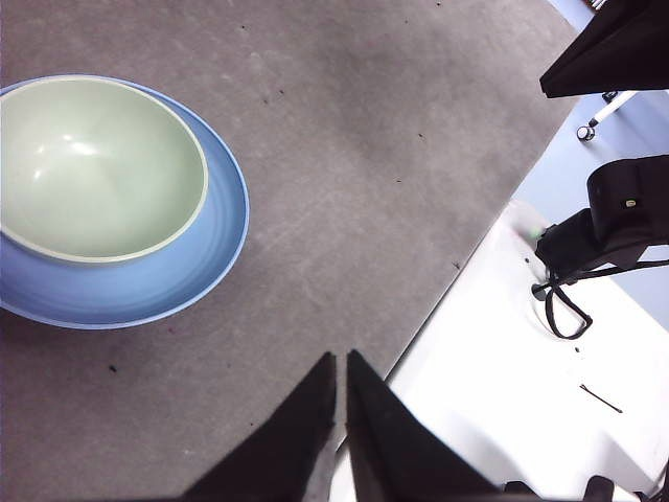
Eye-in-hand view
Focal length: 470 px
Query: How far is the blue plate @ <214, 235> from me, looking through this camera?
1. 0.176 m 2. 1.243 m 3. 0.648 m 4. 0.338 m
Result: 4. 0.338 m
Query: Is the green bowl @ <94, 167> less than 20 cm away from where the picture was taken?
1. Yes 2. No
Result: 2. No
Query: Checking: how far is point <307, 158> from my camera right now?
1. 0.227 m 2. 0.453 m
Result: 2. 0.453 m
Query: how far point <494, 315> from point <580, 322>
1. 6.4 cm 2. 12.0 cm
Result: 2. 12.0 cm
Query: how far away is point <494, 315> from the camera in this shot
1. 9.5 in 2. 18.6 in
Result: 2. 18.6 in
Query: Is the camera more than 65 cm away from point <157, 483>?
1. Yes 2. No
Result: 2. No
